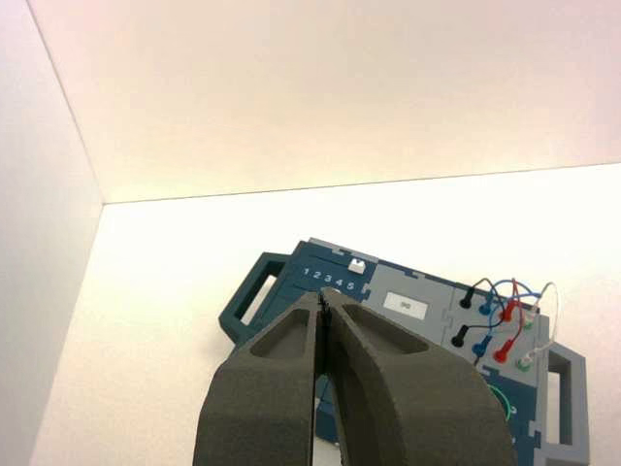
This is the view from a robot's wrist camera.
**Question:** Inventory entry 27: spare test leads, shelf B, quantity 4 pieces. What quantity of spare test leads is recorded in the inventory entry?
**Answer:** The recorded quantity is 4 pieces.

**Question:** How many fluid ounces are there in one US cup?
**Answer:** 8 fluid ounces

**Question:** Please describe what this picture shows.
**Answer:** A dark gripper is positioned over a blue and grey board with handles, printed numbers and coloured cables, which rests on a pale surface enclosed by light walls.

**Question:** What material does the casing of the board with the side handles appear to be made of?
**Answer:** Hard plastic

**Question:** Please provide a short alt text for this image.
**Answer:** A robotic gripper hovers above a board fitted with colourful cables.

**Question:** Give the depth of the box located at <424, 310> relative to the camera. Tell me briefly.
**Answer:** The camera is 50.7 cm from the box located at <424, 310>.

